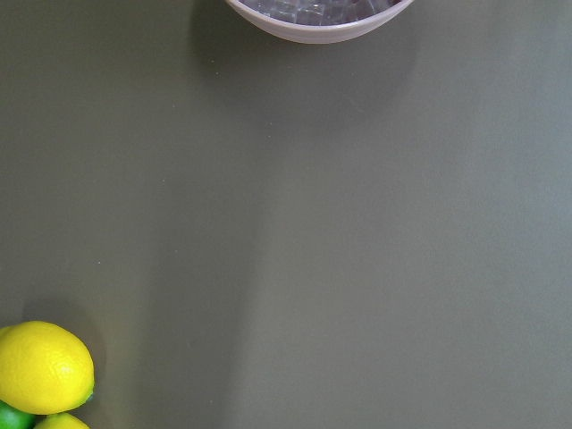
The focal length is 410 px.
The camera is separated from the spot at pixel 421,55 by 36.4 cm.
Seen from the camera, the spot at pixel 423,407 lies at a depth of 36.3 cm.
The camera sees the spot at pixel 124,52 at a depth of 37.5 cm.
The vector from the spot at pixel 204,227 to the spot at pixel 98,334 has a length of 13.7 cm.
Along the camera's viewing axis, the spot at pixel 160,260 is 37.3 cm out.
